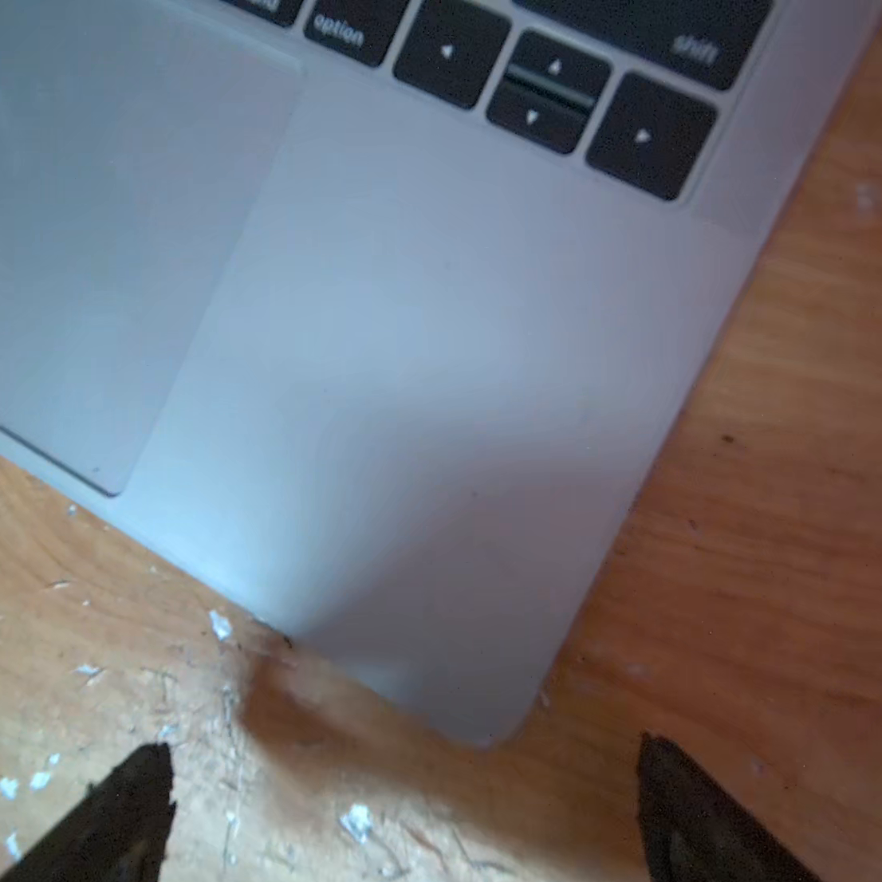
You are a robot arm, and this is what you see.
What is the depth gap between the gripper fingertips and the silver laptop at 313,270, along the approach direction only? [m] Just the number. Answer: 0.049
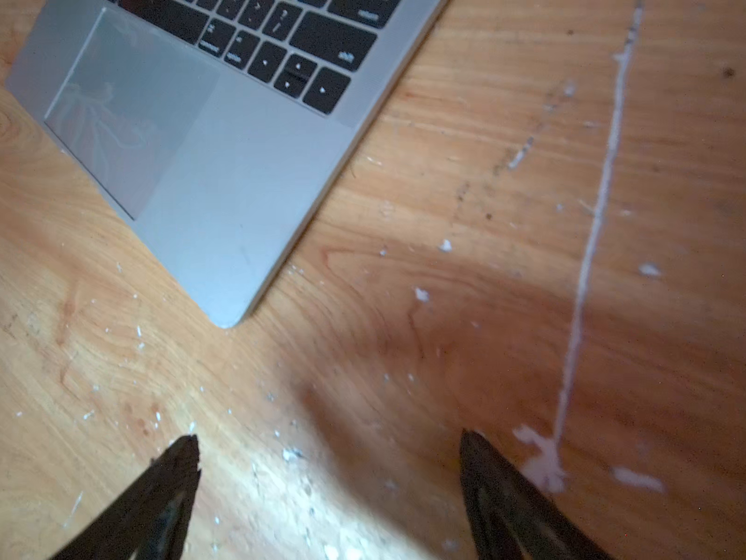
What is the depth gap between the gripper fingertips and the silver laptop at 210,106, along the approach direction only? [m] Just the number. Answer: 0.117
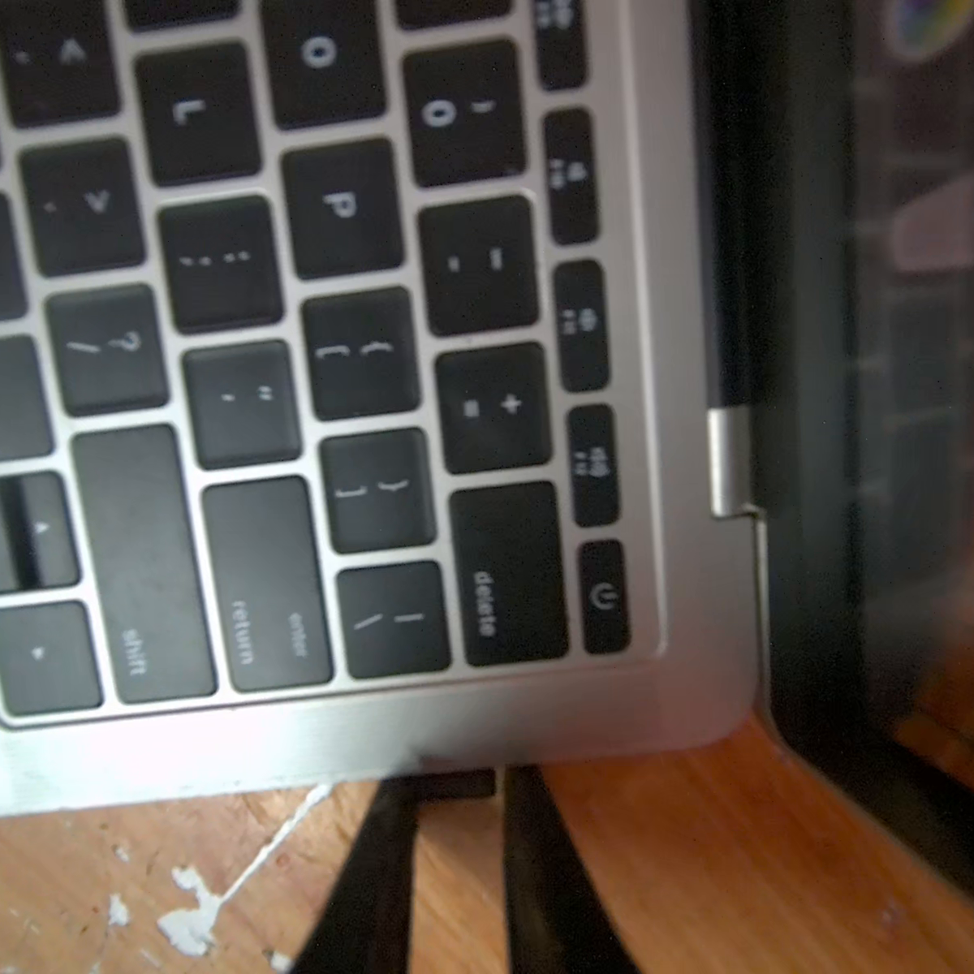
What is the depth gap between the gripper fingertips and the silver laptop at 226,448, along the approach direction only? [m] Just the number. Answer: 0.011
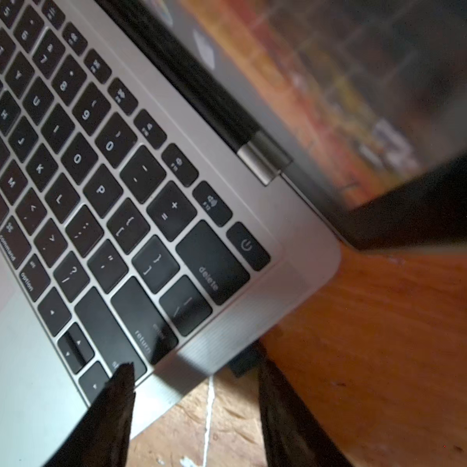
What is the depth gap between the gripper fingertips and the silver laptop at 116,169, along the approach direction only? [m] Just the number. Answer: 0.049
